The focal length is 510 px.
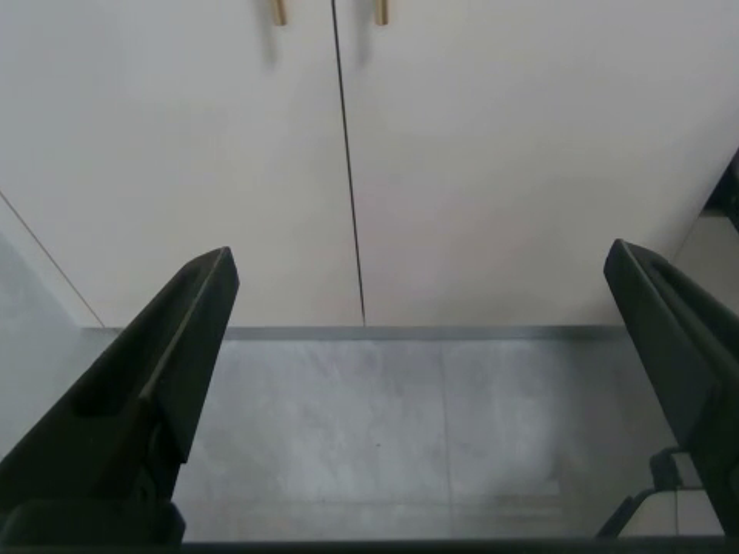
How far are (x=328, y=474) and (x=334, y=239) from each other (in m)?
0.382

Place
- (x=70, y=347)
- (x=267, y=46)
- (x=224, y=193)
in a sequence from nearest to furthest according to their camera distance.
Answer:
(x=267, y=46) → (x=224, y=193) → (x=70, y=347)

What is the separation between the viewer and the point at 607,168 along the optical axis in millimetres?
550

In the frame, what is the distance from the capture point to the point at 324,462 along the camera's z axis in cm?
79.9

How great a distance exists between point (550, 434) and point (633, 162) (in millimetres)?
461

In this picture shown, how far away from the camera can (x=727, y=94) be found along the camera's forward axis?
475mm

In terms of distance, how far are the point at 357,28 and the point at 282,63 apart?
8.0 centimetres

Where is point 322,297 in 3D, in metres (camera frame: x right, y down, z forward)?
(-0.068, 0.030, 0.760)

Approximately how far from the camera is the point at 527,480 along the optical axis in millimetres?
755

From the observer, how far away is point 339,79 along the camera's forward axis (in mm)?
490

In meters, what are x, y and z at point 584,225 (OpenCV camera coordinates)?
(0.272, -0.065, 0.621)

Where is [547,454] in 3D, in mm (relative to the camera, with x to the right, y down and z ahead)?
(284, 281, 779)

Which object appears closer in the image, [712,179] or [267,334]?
[712,179]

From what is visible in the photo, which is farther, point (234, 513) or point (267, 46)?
point (234, 513)

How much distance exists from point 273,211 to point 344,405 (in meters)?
0.391

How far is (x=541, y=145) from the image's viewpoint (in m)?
0.533

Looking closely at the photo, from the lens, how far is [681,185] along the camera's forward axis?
56.4 cm

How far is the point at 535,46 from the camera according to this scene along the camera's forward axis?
1.478ft

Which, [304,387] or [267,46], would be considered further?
[304,387]

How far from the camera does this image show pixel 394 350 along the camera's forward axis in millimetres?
929

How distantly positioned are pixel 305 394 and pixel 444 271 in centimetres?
35.3

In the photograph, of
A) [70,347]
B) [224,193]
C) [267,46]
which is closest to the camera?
[267,46]

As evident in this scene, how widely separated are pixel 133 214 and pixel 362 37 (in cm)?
37.2
